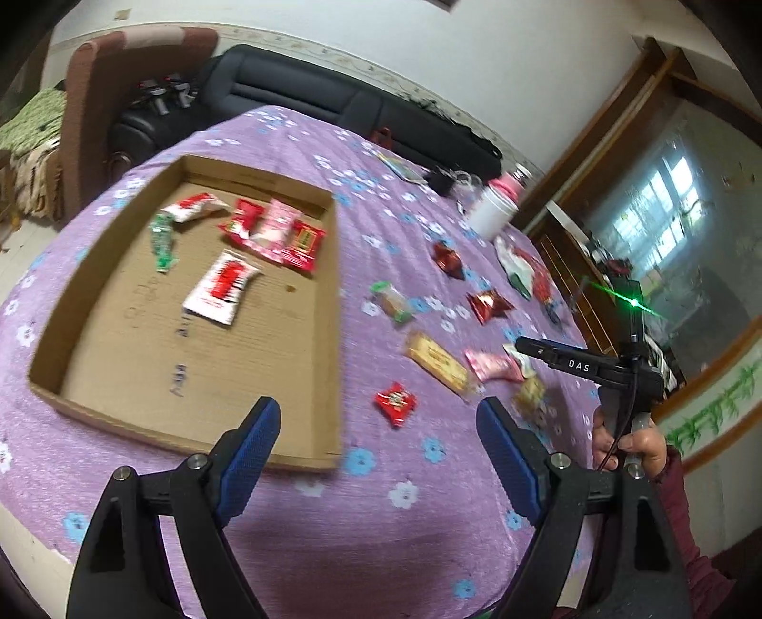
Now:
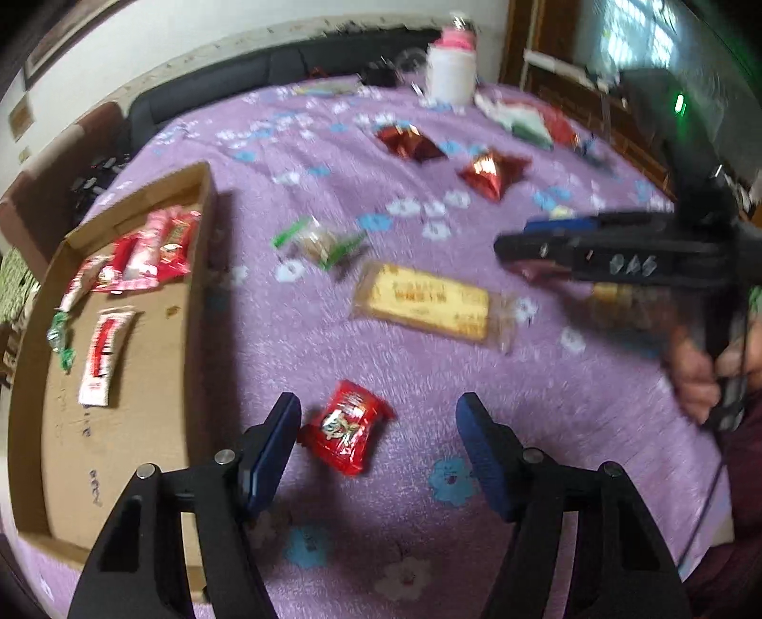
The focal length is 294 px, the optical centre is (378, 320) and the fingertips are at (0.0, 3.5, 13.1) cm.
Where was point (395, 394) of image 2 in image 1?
[416, 398]
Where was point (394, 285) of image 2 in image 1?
[428, 347]
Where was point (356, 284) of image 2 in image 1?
[407, 336]
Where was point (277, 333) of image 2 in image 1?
[361, 341]
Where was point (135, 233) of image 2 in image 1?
[261, 206]
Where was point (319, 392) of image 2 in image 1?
[380, 381]
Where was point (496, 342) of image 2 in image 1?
[465, 396]
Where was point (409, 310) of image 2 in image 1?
[432, 362]
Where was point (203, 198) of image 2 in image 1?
[329, 224]
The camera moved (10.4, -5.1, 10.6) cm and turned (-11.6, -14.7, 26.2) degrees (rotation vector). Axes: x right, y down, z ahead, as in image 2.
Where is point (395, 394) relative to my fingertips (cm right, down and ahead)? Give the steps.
Same point in image 1: (416, 398)
Lens distortion: small
With the camera's turn undone = (416, 398) rotated by (11.6, 14.7, -26.2) degrees = (512, 299)
Parallax in x = 512 - 395 = 117 px
Pixels from centre = 512 - 378 = 134 px
Depth = (focal length * move right - pixels from centre * move ahead) / parallax = (294 * 10.4 - 134 * 10.6) / 117 = (3057.6 - 1420.4) / 117 = 1637.2 / 117 = 14.0 cm
Right of the camera = (x - centre x) * depth / focal length = (395 - 378) * 14.0 / 294 = 0.8 cm
Down from the camera = (y - centre y) * depth / focal length = (394 - 320) * 14.0 / 294 = 3.5 cm
From the fingertips = (right, down, depth) - fingertips = (0.8, 3.5, 14.0) - (0.0, 3.5, 13.1) = (0.8, 0.0, 0.9) cm
Between the fingers? maybe
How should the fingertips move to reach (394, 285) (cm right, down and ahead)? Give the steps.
Same point in image 1: (428, 347)
Lens distortion: small
With the camera's turn undone = (428, 347) rotated by (11.6, 14.7, -26.2) degrees = (503, 243)
Parallax in x = 503 - 394 = 109 px
Pixels from centre = 503 - 378 = 125 px
Depth = (focal length * move right - pixels from centre * move ahead) / parallax = (294 * 10.4 - 125 * 10.6) / 109 = (3057.6 - 1325) / 109 = 1732.6 / 109 = 15.9 cm
Right of the camera = (x - centre x) * depth / focal length = (394 - 378) * 15.9 / 294 = 0.9 cm
Down from the camera = (y - centre y) * depth / focal length = (285 - 320) * 15.9 / 294 = -1.9 cm
From the fingertips = (right, down, depth) - fingertips = (0.9, -1.9, 15.9) - (0.0, 3.5, 13.1) = (0.9, -5.4, 2.8) cm
Between the fingers? no
